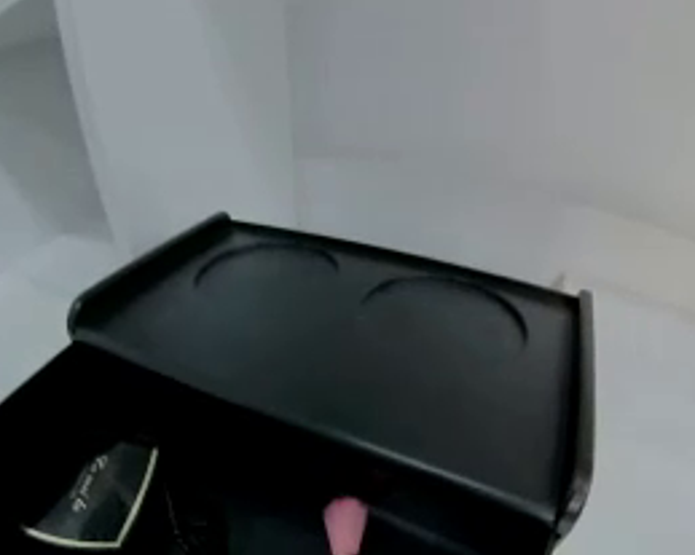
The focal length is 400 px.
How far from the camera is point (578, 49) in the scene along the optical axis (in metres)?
0.297

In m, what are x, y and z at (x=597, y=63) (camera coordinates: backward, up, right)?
(-0.295, 0.180, 0.192)

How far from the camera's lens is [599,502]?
17.1 centimetres

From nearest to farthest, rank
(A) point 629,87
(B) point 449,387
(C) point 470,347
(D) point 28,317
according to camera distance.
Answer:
1. (B) point 449,387
2. (C) point 470,347
3. (A) point 629,87
4. (D) point 28,317

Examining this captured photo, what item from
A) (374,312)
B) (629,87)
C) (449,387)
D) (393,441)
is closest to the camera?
(393,441)

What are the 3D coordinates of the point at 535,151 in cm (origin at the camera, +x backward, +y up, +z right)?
(-34.4, 11.4, 15.9)

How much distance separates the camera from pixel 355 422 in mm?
141

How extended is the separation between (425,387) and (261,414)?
66 mm

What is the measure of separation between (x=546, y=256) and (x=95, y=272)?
441 millimetres

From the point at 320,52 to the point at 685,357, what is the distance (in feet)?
1.375

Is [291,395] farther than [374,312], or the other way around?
[374,312]

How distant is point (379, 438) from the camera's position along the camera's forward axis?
0.134m

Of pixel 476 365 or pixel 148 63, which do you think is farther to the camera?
pixel 148 63

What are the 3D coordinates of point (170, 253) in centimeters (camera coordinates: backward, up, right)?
(-24.4, 1.8, -10.8)

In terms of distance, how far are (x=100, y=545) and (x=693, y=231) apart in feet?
1.538

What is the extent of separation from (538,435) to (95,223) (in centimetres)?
54.7

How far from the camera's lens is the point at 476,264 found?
0.407 metres

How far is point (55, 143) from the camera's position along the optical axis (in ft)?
1.438

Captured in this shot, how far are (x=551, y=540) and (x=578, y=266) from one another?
1.035 ft

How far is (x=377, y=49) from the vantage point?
0.367 m

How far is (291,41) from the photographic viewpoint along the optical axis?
0.390m

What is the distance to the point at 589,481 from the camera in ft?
0.346

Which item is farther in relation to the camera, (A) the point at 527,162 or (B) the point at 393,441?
(A) the point at 527,162
